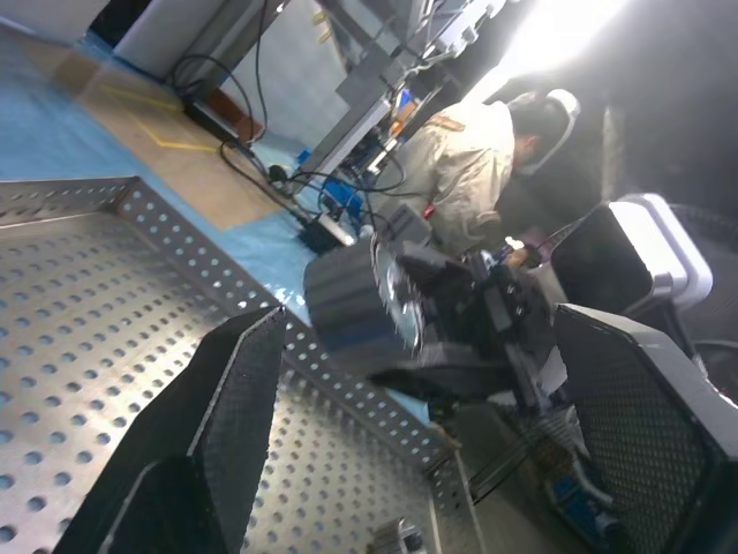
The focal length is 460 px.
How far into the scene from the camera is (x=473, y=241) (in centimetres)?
113.8

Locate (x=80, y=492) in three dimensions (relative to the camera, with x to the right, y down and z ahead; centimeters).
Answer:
(-12.2, 8.8, 18.7)

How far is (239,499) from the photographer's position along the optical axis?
7.3 cm

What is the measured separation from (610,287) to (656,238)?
0.082ft

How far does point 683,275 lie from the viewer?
16.1cm

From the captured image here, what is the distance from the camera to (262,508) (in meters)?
0.26

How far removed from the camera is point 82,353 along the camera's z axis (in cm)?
24.5

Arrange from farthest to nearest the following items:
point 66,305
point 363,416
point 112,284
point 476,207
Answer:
point 476,207 → point 363,416 → point 112,284 → point 66,305

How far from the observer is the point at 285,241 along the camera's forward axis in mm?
699

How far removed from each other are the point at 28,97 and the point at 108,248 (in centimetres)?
22.2

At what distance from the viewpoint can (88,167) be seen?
0.41 meters

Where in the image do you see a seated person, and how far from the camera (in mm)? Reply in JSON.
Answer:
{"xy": [473, 163], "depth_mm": 1169}

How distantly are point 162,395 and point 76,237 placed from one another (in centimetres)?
31.1

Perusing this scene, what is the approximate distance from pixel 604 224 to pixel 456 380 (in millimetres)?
83

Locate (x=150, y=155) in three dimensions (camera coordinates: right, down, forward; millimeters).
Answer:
(-274, -159, 555)

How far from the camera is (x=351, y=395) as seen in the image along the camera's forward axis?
1.403 ft

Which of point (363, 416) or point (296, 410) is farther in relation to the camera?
point (363, 416)

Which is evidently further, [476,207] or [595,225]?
[476,207]
